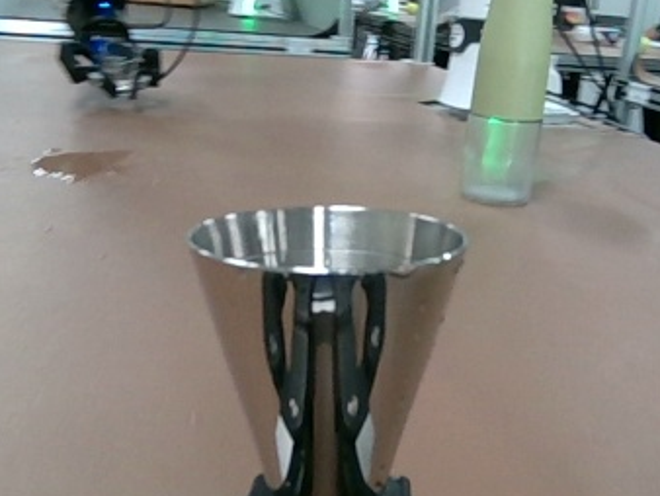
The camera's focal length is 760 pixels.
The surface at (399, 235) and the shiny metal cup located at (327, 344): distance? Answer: 4.7 cm.
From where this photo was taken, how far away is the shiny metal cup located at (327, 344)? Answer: 11.4 cm.
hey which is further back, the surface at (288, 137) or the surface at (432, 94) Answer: The surface at (432, 94).
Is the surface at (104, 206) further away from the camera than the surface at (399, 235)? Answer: Yes.
